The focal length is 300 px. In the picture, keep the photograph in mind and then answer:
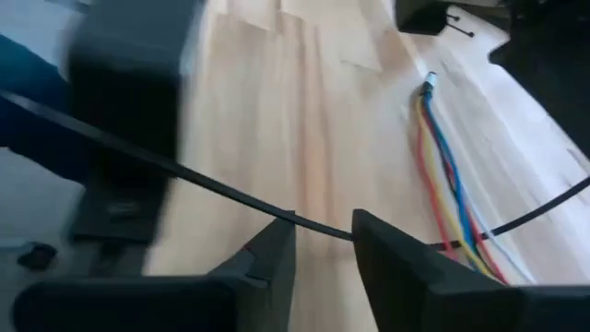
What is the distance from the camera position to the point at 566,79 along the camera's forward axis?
0.454 ft

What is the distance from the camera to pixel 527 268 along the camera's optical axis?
0.529 ft

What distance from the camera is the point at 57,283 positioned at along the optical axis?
0.034 meters

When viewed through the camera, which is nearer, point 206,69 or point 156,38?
point 156,38

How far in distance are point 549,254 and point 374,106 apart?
139 millimetres

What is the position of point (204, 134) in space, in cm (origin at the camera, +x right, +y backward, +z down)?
(-4.1, -12.7, -1.4)

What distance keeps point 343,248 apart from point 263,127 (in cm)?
6.7

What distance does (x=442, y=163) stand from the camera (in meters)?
0.190

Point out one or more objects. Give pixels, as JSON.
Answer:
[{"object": "thin dark strip", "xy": [212, 185]}]

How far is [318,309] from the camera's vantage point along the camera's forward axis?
0.332ft

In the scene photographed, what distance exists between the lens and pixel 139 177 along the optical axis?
9.4 centimetres

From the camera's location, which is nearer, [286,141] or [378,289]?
[378,289]

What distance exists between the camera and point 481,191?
19.0cm

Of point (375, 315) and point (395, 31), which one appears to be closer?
point (375, 315)

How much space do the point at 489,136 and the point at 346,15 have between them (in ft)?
0.541

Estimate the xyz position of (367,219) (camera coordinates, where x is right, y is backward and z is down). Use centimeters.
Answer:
(2.2, -9.5, 1.6)

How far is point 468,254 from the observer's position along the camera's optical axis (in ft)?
0.491
